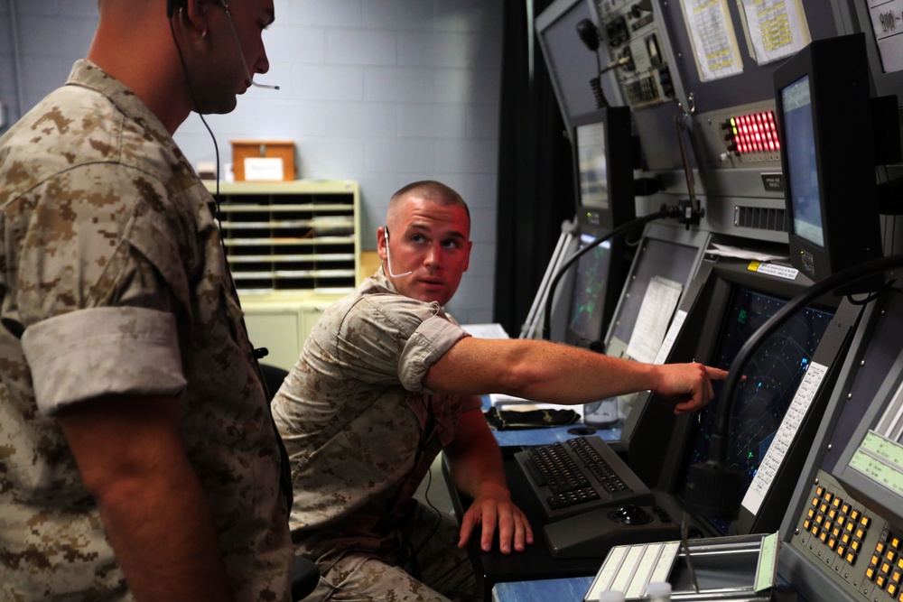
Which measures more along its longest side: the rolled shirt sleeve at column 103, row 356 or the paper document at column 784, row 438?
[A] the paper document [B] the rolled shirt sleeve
[A] the paper document
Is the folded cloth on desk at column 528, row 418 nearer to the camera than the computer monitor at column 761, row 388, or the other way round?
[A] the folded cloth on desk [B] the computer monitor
[B] the computer monitor
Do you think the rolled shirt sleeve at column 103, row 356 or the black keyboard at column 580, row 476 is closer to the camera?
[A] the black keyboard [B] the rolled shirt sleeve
[B] the rolled shirt sleeve
